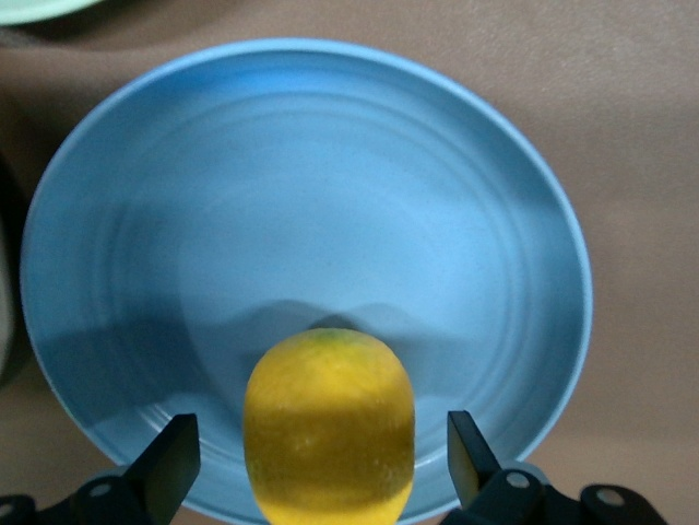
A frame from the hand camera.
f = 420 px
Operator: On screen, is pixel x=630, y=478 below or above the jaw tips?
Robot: Below
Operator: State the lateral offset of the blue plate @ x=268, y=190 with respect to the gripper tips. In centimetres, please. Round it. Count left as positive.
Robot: 2
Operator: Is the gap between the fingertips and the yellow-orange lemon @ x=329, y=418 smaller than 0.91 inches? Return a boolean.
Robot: False
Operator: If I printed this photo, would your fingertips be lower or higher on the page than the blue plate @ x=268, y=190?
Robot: Lower
